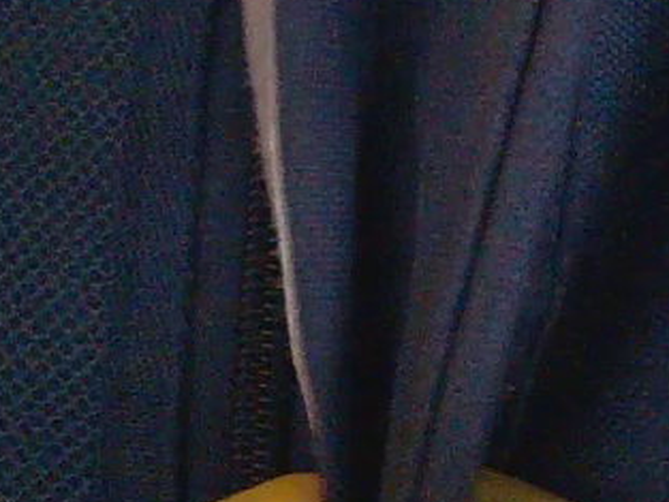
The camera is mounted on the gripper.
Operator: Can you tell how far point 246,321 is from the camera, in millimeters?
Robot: 100
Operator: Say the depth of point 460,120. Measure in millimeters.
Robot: 81
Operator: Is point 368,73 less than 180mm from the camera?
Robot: yes
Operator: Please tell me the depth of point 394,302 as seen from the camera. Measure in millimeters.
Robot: 89
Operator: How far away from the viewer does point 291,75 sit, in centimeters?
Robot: 8.2
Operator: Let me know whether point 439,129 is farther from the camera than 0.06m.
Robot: yes
